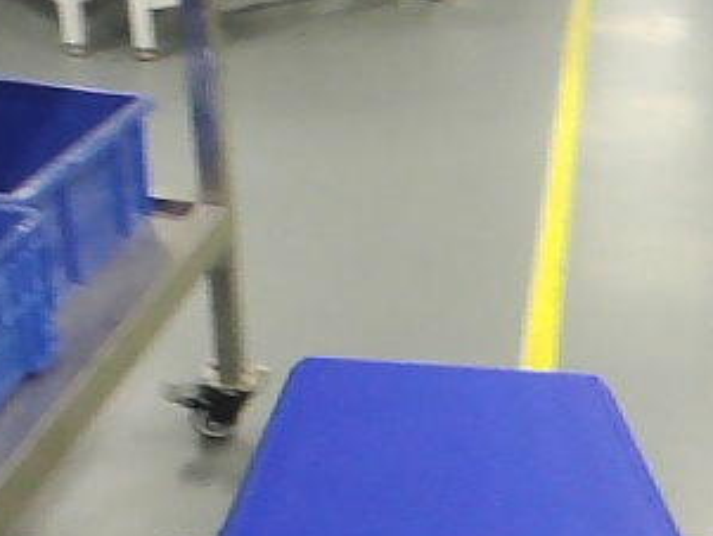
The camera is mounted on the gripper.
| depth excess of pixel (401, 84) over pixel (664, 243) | 0.80 m |
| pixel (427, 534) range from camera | 0.12 m |
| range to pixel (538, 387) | 0.17 m |
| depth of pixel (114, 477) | 1.70 m |
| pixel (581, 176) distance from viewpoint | 2.65 m |
